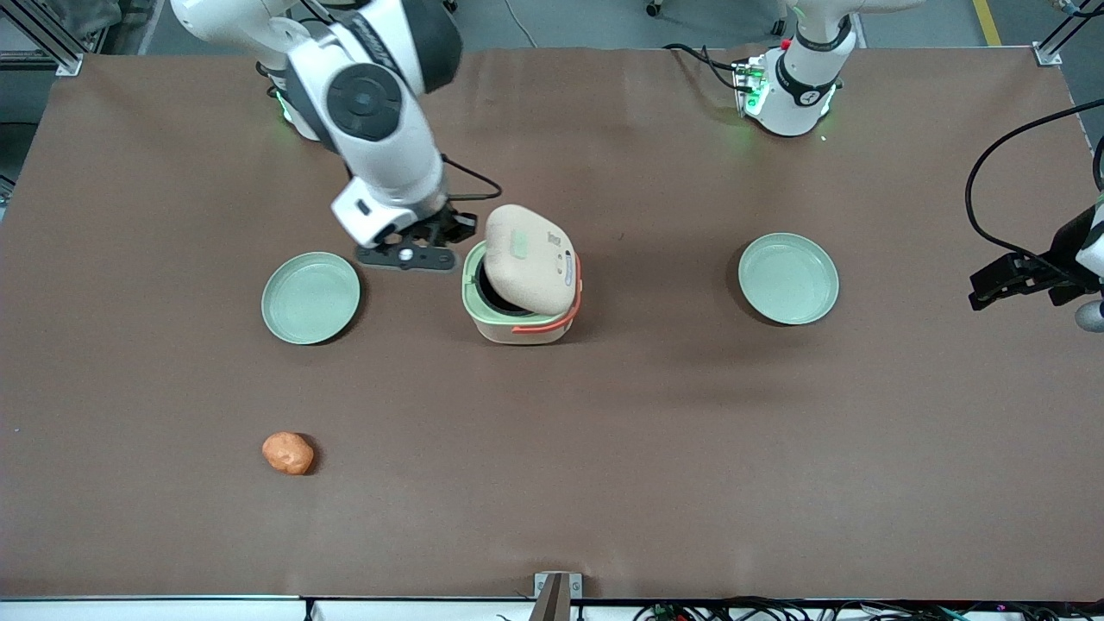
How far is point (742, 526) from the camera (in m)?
0.991
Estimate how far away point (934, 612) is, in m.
0.944
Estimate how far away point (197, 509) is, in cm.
101.9
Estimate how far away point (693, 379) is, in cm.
108.6
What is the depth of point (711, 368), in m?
1.091
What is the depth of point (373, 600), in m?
0.965
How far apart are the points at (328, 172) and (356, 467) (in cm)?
65.4
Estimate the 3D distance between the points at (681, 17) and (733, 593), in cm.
234.9
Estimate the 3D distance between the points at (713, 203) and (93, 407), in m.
1.299
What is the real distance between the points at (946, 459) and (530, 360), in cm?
77.7
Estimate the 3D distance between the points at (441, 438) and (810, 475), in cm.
67.3
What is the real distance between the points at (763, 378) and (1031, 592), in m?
0.536
